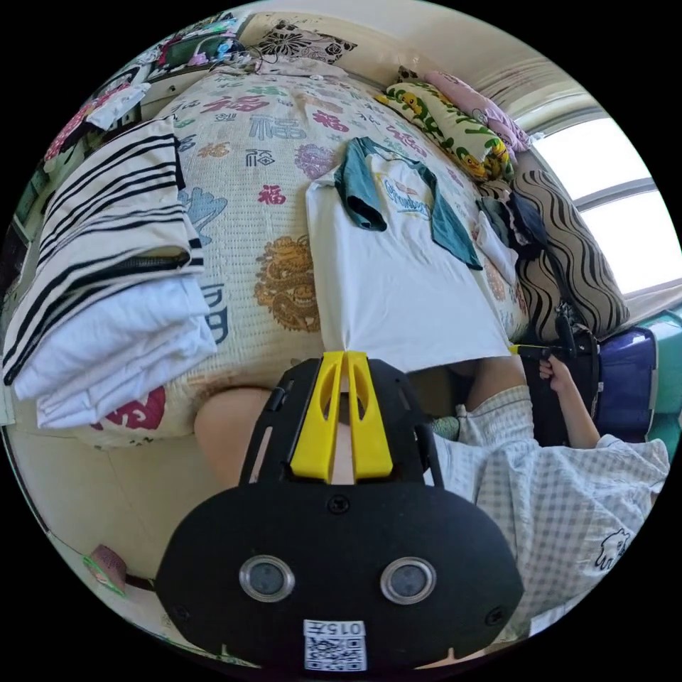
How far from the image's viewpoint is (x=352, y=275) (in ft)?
1.207

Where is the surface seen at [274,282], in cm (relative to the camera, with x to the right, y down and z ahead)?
(-11.9, -11.4, 32.6)

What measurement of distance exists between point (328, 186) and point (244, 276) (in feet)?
1.070

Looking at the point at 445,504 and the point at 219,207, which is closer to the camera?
the point at 445,504

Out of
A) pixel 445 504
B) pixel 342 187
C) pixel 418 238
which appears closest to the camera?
pixel 445 504

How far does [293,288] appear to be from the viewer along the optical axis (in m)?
0.339

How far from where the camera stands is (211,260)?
27.8 cm

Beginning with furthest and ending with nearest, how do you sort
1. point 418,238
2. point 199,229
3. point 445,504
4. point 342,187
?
point 418,238 > point 342,187 > point 199,229 > point 445,504

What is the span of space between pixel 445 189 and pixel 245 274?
101.2 cm

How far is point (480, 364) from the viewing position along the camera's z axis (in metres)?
0.716

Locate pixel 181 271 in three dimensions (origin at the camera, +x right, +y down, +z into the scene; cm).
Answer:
(-17.9, -8.5, 16.9)

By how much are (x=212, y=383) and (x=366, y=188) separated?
56.7 cm

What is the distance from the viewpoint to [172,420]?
0.241 meters

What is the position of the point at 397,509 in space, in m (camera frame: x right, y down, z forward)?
(0.015, 0.045, 0.044)

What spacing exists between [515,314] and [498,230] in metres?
0.519

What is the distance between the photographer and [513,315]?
850 millimetres

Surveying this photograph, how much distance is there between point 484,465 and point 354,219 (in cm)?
61.8

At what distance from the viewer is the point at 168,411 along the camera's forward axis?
23.3 cm

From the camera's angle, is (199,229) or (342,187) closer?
(199,229)

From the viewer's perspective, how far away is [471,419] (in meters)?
0.508

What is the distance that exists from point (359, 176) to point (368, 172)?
76 millimetres

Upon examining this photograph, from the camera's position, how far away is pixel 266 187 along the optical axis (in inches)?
13.19
